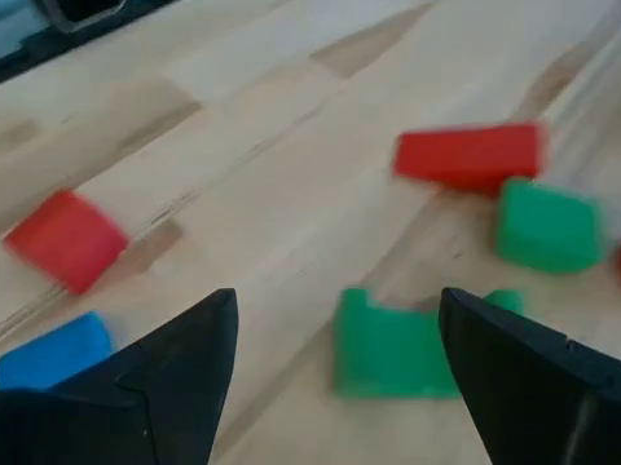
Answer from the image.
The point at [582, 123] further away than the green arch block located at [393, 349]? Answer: yes
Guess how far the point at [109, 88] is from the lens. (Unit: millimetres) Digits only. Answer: 231
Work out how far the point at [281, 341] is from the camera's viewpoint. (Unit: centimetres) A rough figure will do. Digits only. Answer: 16
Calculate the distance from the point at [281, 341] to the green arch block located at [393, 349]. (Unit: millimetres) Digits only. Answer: 42
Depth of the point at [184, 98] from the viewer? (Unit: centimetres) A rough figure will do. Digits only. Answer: 23
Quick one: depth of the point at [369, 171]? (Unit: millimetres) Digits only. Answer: 205
